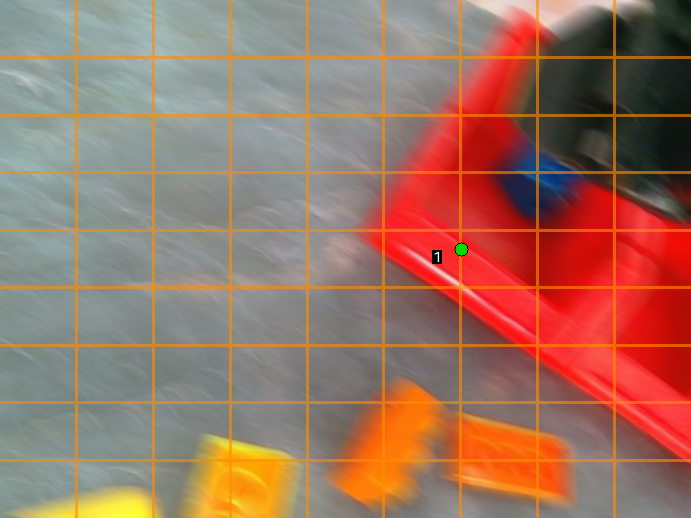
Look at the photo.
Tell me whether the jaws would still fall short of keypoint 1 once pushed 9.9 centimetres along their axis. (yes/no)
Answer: Yes
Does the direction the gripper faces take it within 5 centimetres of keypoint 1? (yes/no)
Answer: Yes
